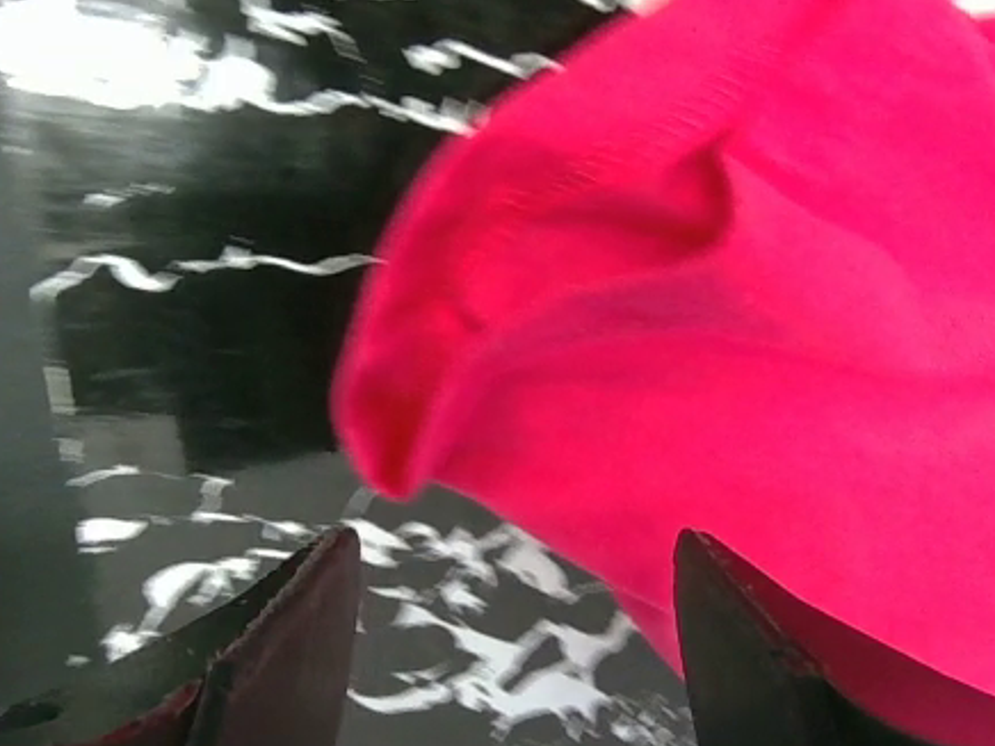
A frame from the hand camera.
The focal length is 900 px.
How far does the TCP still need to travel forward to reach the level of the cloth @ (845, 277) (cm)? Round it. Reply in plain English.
Roughly 5 cm.
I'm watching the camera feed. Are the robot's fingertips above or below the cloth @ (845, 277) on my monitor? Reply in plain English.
In the photo, the robot's fingertips are below the cloth @ (845, 277).
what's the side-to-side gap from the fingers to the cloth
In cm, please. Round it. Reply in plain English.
My estimate is 6 cm right.
